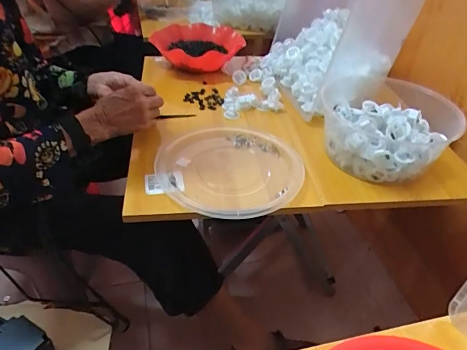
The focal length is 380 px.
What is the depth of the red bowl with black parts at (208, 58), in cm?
102.4
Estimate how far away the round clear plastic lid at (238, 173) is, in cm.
63.7
